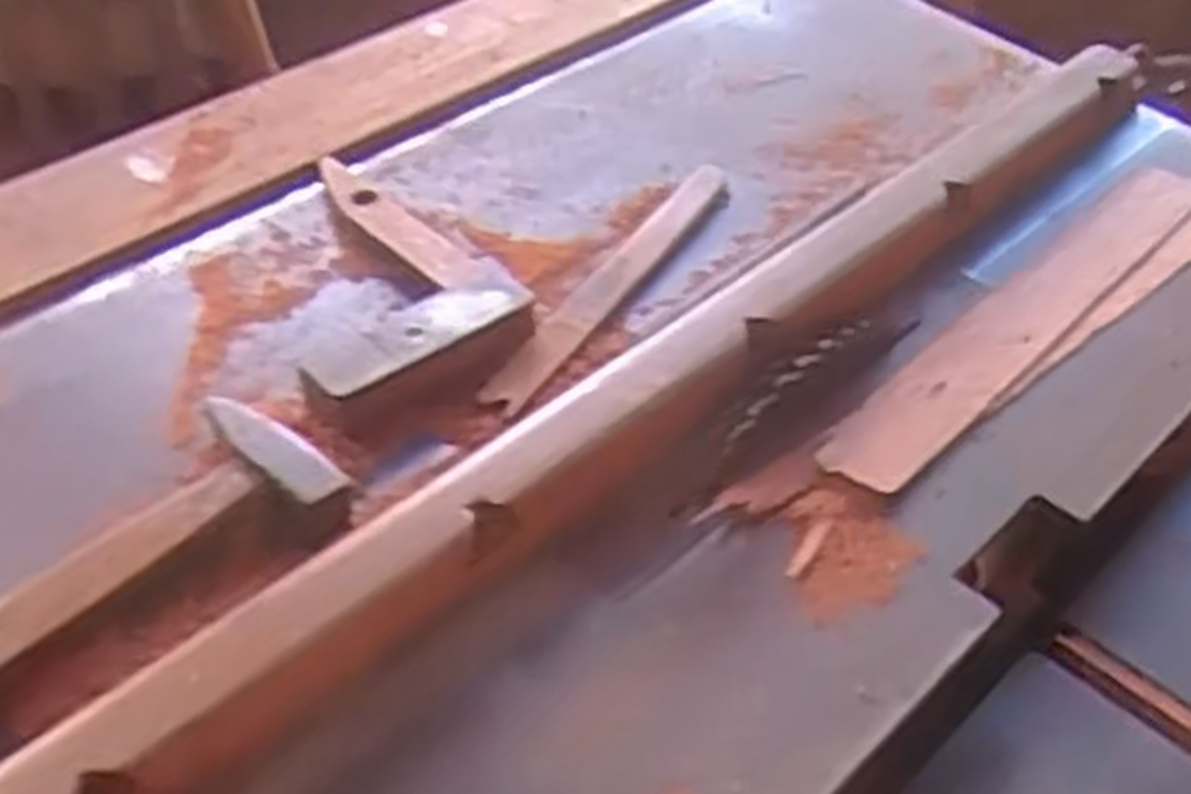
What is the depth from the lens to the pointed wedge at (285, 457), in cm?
68.8
